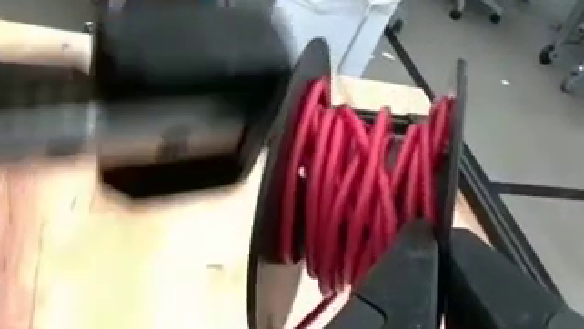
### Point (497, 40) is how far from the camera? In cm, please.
It's 341.7 cm away.

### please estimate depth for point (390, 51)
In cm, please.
284.2 cm from the camera.

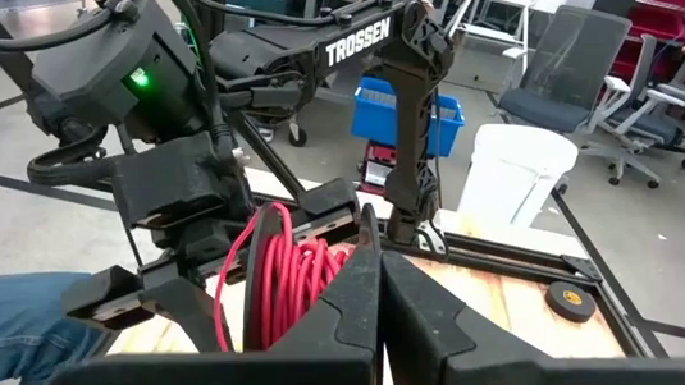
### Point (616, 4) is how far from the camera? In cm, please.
It's 390.4 cm away.

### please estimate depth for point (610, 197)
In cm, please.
298.6 cm from the camera.

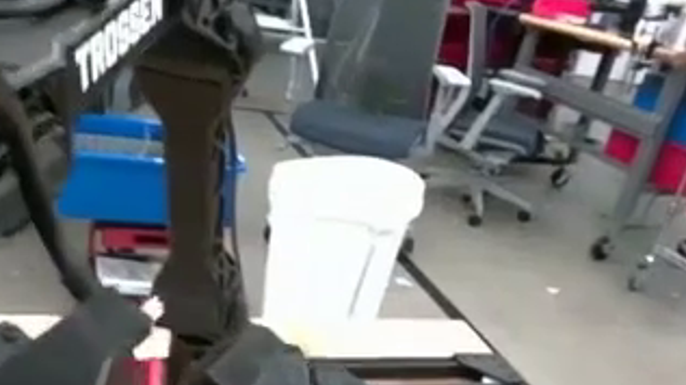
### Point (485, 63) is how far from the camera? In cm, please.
It's 407.5 cm away.

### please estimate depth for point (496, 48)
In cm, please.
422.7 cm from the camera.

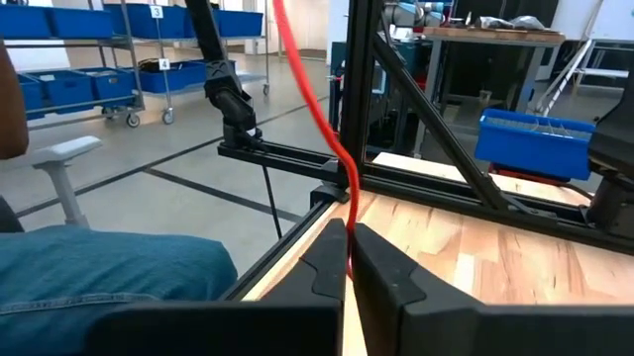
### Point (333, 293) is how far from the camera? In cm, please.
It's 6.1 cm away.

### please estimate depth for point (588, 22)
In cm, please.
353.5 cm from the camera.

